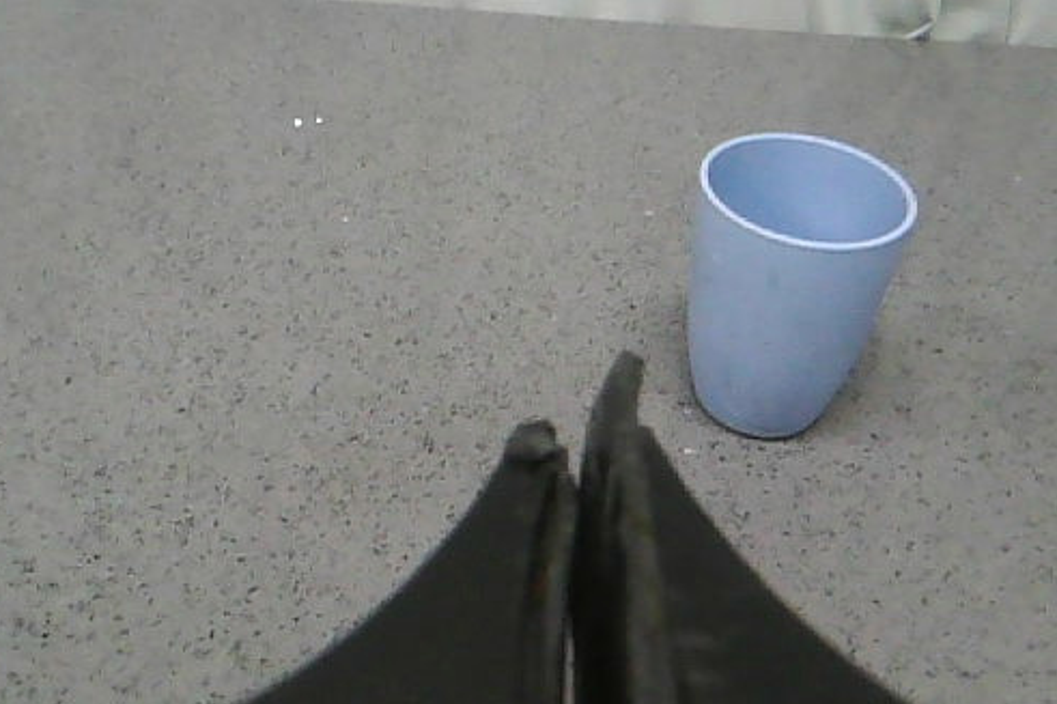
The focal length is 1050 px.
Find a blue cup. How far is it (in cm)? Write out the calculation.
Position in the image: (804, 220)
Edges: (788, 436), (812, 136)
Size in the image = √((812 - 788)² + (436 - 136)²) = 301 px
Real size ≈ 11.9 cm
Distance = focal length · real size / size in the image = 1050 · 11.9 / 301 = 41.5 cm
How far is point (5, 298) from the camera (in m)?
0.458
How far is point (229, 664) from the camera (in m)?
0.326
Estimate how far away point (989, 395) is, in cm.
46.0
